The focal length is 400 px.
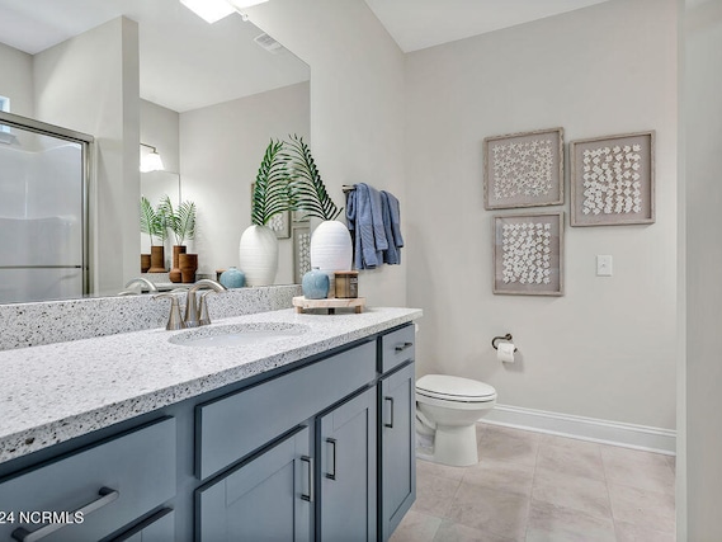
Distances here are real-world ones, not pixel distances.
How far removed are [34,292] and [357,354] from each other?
0.83 metres

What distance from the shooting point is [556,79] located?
245 cm

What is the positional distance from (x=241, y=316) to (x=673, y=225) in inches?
90.7

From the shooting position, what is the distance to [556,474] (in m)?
2.02

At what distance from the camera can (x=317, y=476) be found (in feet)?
3.28

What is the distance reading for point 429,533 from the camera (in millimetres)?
1596

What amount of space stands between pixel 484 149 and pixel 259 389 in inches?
92.0

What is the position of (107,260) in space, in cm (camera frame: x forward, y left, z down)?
(112, 70, -3)

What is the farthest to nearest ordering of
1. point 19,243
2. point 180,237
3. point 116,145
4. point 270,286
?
point 270,286 > point 180,237 > point 116,145 > point 19,243

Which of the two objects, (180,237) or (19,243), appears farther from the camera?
(180,237)

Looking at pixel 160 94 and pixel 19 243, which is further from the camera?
pixel 160 94

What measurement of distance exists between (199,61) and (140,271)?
2.52ft

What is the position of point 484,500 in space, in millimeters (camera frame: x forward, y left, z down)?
(1806, -563, 1046)

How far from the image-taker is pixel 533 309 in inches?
99.4

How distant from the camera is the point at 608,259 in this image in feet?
7.61

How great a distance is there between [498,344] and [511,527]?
45.6 inches

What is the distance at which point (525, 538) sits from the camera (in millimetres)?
1554

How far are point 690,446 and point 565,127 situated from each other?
6.35 ft

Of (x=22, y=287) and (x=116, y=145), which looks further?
(x=116, y=145)

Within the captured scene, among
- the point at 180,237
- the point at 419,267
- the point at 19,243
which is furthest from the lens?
the point at 419,267

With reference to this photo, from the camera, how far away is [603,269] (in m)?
2.33

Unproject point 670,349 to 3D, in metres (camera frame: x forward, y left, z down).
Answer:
(2.21, -1.74, 0.44)

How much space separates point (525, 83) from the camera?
2535mm
